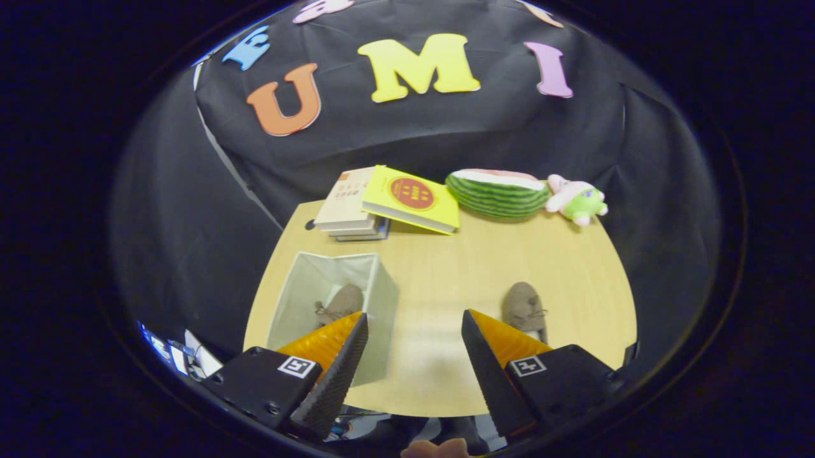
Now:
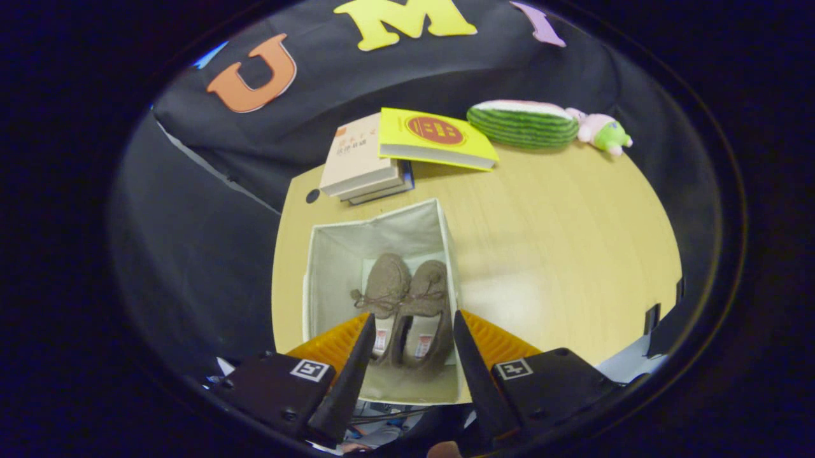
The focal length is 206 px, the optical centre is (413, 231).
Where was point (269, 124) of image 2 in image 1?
[290, 153]
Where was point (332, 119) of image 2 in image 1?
[341, 162]
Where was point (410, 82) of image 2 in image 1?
[410, 141]
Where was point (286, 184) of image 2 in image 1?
[293, 206]
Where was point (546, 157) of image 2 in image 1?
[507, 226]
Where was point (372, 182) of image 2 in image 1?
[351, 228]
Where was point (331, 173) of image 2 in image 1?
[324, 213]
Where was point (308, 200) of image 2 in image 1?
[306, 226]
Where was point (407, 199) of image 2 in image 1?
[378, 246]
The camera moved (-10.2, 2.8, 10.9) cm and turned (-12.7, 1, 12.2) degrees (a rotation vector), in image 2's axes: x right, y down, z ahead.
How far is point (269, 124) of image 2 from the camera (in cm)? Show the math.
In image 1: (290, 153)
Lens distortion: too large to triangulate
Depth by eye ≈ 45.7 cm
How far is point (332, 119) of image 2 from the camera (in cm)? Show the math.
In image 1: (341, 162)
Lens distortion: too large to triangulate
Depth by eye ≈ 52.5 cm
